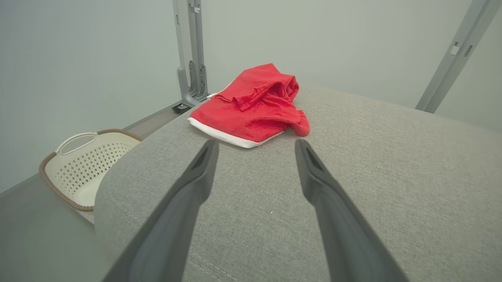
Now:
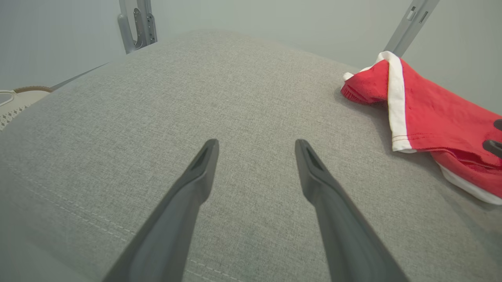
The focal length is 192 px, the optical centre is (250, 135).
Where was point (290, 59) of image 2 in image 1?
[338, 104]
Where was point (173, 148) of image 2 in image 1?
[250, 193]
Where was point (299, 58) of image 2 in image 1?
[346, 102]
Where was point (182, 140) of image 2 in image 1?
[257, 186]
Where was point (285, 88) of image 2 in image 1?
[339, 134]
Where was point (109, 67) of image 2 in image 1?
[187, 119]
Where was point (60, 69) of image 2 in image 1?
[131, 114]
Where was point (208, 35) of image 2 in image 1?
hidden
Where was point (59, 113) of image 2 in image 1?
[156, 161]
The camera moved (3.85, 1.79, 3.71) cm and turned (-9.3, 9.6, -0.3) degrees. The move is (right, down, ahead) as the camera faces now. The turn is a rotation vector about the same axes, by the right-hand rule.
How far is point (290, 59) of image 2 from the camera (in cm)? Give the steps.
Match in image 1: (338, 104)
Lens distortion: small
Corrected for the turn = (338, 104) rotated by (9.3, -9.6, 0.3) degrees = (304, 74)
Shift in y = 74 - 59 = 15 px
Pixels from centre = 74 - 135 = -61 px
Depth = (focal length × move down - pixels from centre × move ahead) / shift = (192 × 1.79 - (-61) × 3.71) / 15 = (343.68 - (-226.31)) / 15 = 569.99 / 15 = 38.0 cm
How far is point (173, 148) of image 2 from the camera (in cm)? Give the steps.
Match in image 1: (250, 193)
Lens distortion: small
Corrected for the turn = (250, 193) rotated by (9.3, -9.6, 0.3) degrees = (218, 161)
Shift in x = 218 - 173 = 45 px
Pixels from centre = 218 - 250 = -32 px
Depth = (focal length × move right - pixels from centre × move ahead) / shift = (192 × 3.85 - (-32) × 3.71) / 45 = (739.2 - (-118.72)) / 45 = 857.92 / 45 = 19.1 cm
